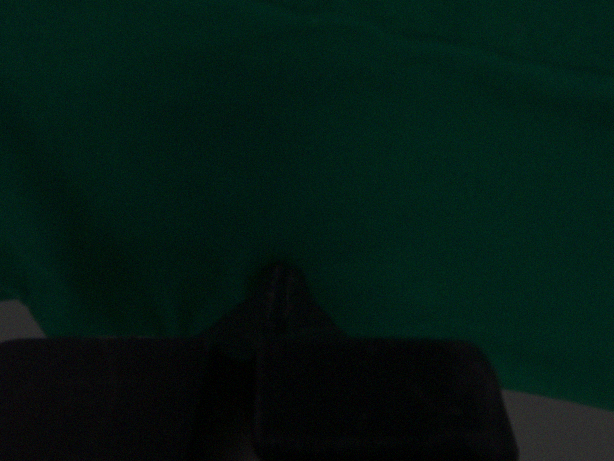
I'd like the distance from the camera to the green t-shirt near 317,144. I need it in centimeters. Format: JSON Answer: {"value_cm": 13.7}
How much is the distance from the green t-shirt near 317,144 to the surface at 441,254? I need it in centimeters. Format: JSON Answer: {"value_cm": 6.5}
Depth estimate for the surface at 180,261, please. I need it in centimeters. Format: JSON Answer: {"value_cm": 14.7}
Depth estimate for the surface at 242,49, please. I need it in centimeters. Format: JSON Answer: {"value_cm": 12.9}
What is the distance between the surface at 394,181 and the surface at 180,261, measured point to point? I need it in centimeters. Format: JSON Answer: {"value_cm": 8.7}
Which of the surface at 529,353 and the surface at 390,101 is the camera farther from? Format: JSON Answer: {"value": "surface at 529,353"}
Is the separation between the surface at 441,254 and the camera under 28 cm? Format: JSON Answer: {"value": true}
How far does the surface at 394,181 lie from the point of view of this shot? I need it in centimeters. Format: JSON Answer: {"value_cm": 13.9}
